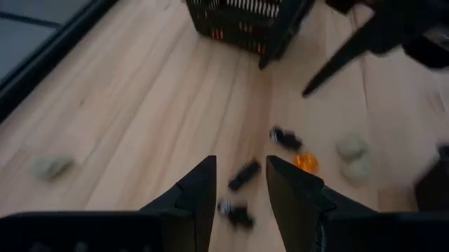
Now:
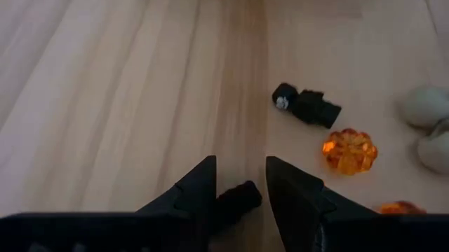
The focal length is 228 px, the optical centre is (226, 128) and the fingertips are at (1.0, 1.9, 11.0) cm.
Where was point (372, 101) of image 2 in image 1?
[322, 141]
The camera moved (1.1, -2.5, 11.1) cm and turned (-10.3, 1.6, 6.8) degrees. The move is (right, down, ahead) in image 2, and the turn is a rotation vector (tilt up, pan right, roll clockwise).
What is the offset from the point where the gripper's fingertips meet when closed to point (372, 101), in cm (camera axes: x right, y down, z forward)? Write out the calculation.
Same point in image 1: (322, 141)
Lens distortion: small
Corrected for the turn = (322, 141) rotated by (10.3, -1.6, -6.8) degrees = (314, 89)
Disparity in x = 314 - 372 = -58 px
Pixels from centre = 314 - 226 = 88 px
Depth = (focal length * move right - pixels from centre * move ahead) / disparity = (228 * 1.1 - 88 * 11.1) / (-58) = (250.8 - 976.8) / (-58) = -726 / (-58) = 12.5 cm
Right of the camera = (x - centre x) * depth / focal length = (372 - 226) * 12.5 / 228 = 8.0 cm
Down from the camera = (y - centre y) * depth / focal length = (101 - 128) * 12.5 / 228 = -1.5 cm
Offset = (right, down, depth) - fingertips = (8.0, -1.5, 12.5) - (1.0, 1.9, 11.0) = (7.0, -3.4, 1.5) cm
Would closing now pinch that exact spot? no
